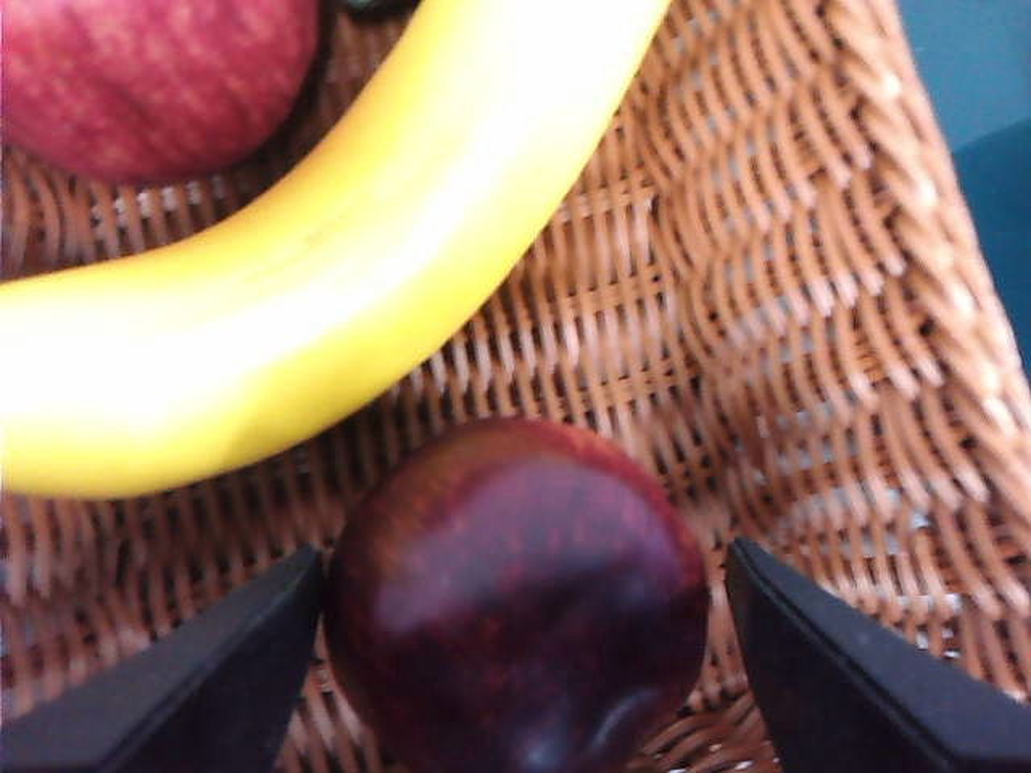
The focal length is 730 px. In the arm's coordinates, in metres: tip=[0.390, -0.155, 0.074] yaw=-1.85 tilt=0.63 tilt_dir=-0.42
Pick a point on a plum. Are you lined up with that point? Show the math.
Plum: at (516, 596)
Spot straight below the gripper: (533, 563)
Error right in the picture ≈ -0.005 m
Error up in the picture ≈ -0.005 m
Picture right, in the arm's axes = (cos(yaw), sin(yaw)) = (cos(-1.85), sin(-1.85)) = (-0.276, -0.961)
Picture up, in the arm's axes = (-sin(yaw), cos(yaw)) = (0.961, -0.276)
Move = error right * picture right + error up * picture up = -0.005 * (-0.276, -0.961) + (-0.005) * (0.961, -0.276) = (-0.003, 0.006) m
Goal = tip + move = (0.390, -0.155) + (-0.003, 0.006) = (0.387, -0.149) m
Distance to move = sqrt((-0.003)^2 + 0.006^2) = 0.007 m
Lined up (within 0.02 m)? 0.007 < 0.02, so yes
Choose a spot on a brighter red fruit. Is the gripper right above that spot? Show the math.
Brighter red fruit: at (145, 73)
Spot straight below the gripper: (533, 563)
Error right in the picture ≈ -0.062 m
Error up in the picture ≈ 0.073 m
Picture right, in the arm's axes = (cos(yaw), sin(yaw)) = (cos(-1.85), sin(-1.85)) = (-0.276, -0.961)
Picture up, in the arm's axes = (-sin(yaw), cos(yaw)) = (0.961, -0.276)
Move = error right * picture right + error up * picture up = -0.062 * (-0.276, -0.961) + 0.073 * (0.961, -0.276) = (0.087, 0.039) m
Goal = tip + move = (0.390, -0.155) + (0.087, 0.039) = (0.477, -0.116) m
Distance to move = sqrt(0.087^2 + 0.039^2) = 0.095 m
Lined up (within 0.02 m)? 0.095 >= 0.02, so no
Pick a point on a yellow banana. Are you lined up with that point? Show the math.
Yellow banana: at (322, 274)
Spot straight below the gripper: (533, 563)
Error right in the picture ≈ -0.036 m
Error up in the picture ≈ 0.047 m
Picture right, in the arm's axes = (cos(yaw), sin(yaw)) = (cos(-1.85), sin(-1.85)) = (-0.276, -0.961)
Picture up, in the arm's axes = (-sin(yaw), cos(yaw)) = (0.961, -0.276)
Move = error right * picture right + error up * picture up = -0.036 * (-0.276, -0.961) + 0.047 * (0.961, -0.276) = (0.055, 0.022) m
Goal = tip + move = (0.390, -0.155) + (0.055, 0.022) = (0.445, -0.133) m
Distance to move = sqrt(0.055^2 + 0.022^2) = 0.059 m
Lined up (within 0.02 m)? 0.059 >= 0.02, so no
